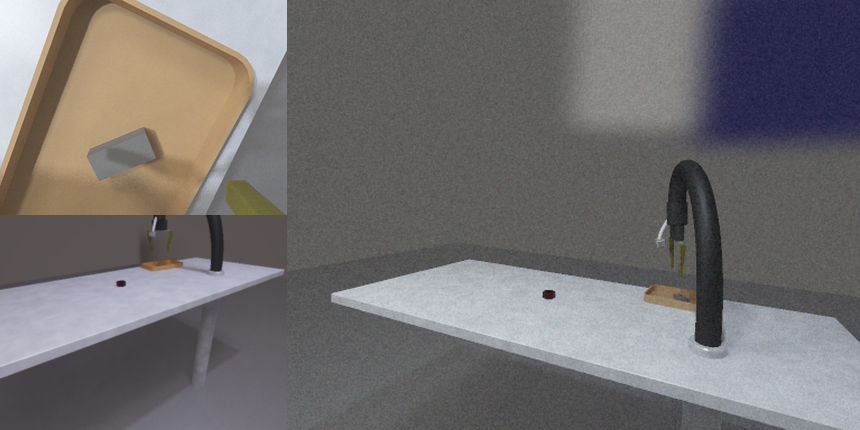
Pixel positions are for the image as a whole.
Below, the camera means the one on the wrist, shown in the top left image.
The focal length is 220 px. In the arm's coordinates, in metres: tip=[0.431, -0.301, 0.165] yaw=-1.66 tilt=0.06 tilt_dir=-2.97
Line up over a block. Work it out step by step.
Block: pixel (121, 154)
Where the gripper would land: (118, 125)
Offset right in the picture ≈ 0.003 m
Offset up in the picture ≈ -0.020 m
Picture right, in the arm's axes = (cos(yaw), sin(yaw)) = (cos(-1.66), sin(-1.66)) = (-0.089, -0.996)
Picture up, in the arm's axes = (-sin(yaw), cos(yaw)) = (0.996, -0.089)
Move = offset right · picture right + offset up · picture up = 0.003 · (-0.089, -0.996) + (-0.020) · (0.996, -0.089) = (-0.020, -0.001) m
New position = tip + move = (0.431, -0.301) + (-0.020, -0.001) = (0.411, -0.302) m
Length of the move = √((-0.020)² + (-0.001)²) = 0.02002 m
Lined up before moving (within 0.02 m)? 0.02002 ≥ 0.02, so no
